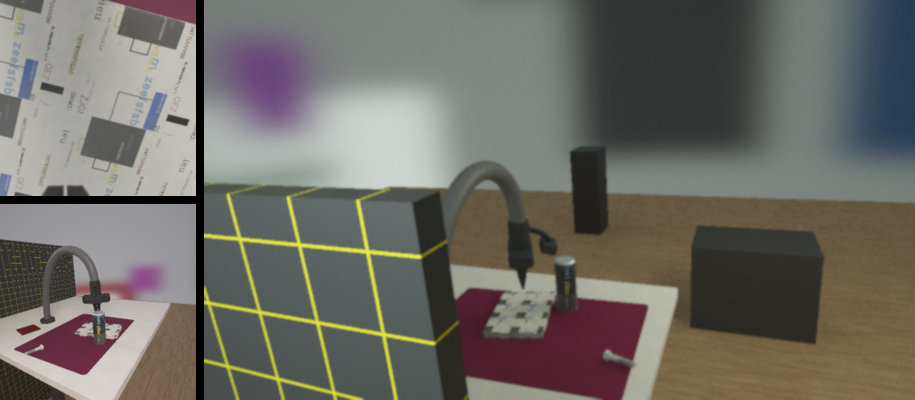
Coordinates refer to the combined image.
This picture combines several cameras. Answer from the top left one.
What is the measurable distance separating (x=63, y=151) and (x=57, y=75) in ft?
0.14

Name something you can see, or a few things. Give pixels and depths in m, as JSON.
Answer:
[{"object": "book", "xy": [63, 100], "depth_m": 0.162}]

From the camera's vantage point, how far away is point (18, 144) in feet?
0.55

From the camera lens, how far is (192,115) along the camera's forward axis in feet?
0.55

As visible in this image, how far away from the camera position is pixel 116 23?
0.15 metres

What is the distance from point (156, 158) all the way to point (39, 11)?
0.10 meters

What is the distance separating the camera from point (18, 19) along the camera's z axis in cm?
14.8

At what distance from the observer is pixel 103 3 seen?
14.8 centimetres

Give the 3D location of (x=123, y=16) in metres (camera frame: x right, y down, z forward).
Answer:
(0.011, -0.037, 0.151)

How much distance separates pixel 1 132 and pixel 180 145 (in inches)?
3.65

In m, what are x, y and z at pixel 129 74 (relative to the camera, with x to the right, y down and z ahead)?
(0.015, -0.011, 0.160)

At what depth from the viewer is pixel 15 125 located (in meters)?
0.17

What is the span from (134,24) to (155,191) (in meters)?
0.09

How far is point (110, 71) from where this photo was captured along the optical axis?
0.16 metres

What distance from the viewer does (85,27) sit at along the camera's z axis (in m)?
0.15
